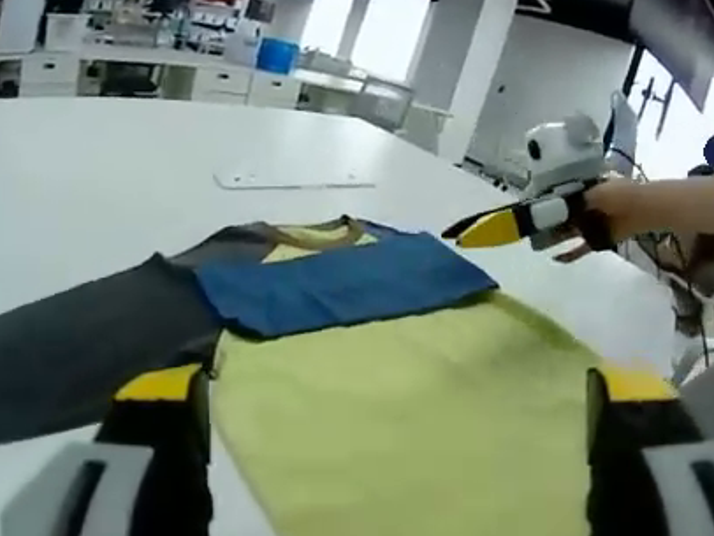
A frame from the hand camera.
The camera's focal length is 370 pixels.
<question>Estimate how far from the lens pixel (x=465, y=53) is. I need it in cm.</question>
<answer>386.2</answer>
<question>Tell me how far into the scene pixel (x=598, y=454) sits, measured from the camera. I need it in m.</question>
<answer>0.075</answer>
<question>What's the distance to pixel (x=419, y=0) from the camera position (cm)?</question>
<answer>468.0</answer>
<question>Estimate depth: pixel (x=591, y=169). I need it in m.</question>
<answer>0.303</answer>
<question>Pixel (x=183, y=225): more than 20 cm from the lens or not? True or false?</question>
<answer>true</answer>
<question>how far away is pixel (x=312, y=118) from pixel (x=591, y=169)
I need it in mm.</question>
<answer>946</answer>
